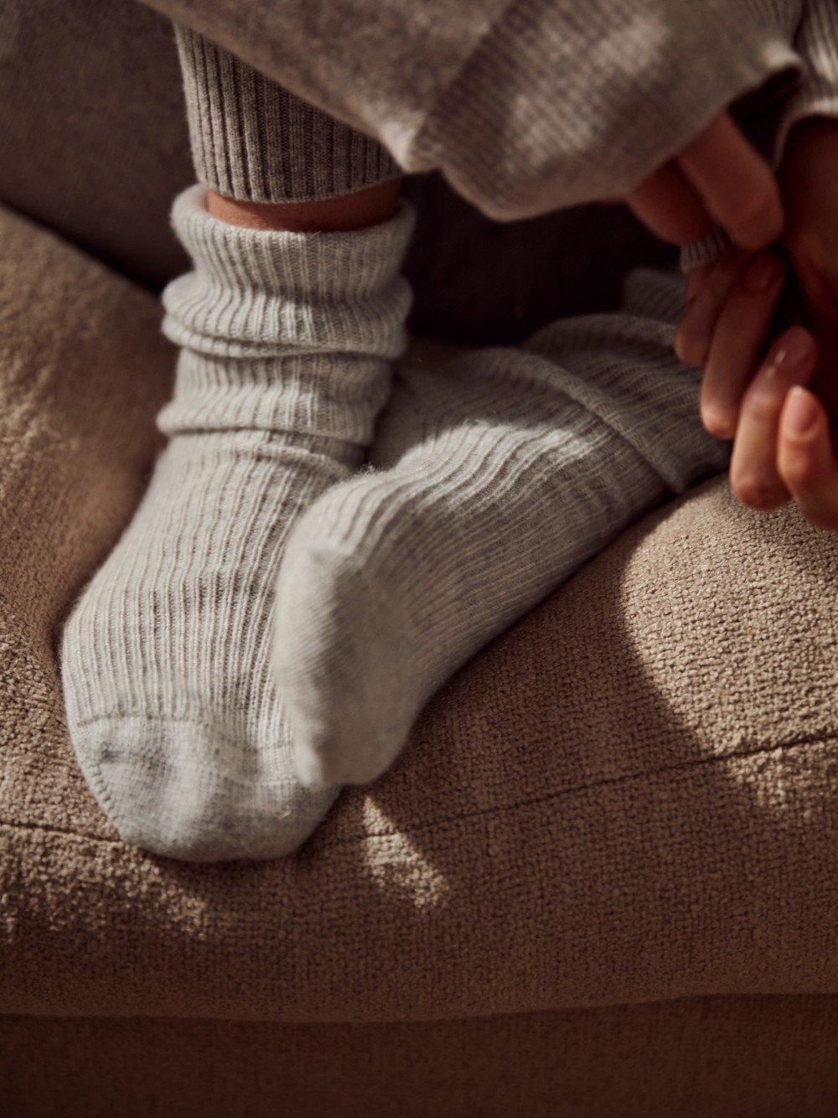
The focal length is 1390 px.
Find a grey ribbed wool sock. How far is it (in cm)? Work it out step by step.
Location: (230, 535)
Edge pixels: (151, 847), (302, 238)
Size in pixels = √((302 - 151)² + (847 - 238)²) = 627 px
Physical size ≈ 23.0 cm
Depth = focal length × physical size / size in pixels = 1390 × 23.0 / 627 = 51.0 cm
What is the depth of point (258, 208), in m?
0.515
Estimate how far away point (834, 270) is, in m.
0.438
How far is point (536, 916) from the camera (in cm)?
45.8
